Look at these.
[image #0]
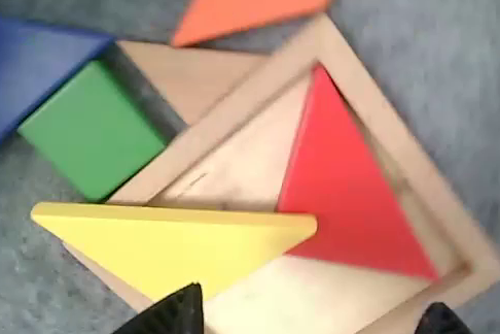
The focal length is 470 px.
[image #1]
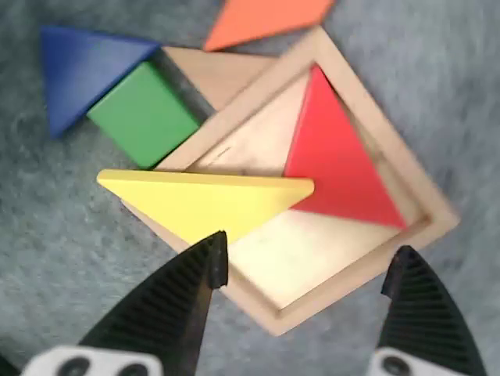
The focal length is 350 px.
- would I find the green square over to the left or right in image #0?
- left
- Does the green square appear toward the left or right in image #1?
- left
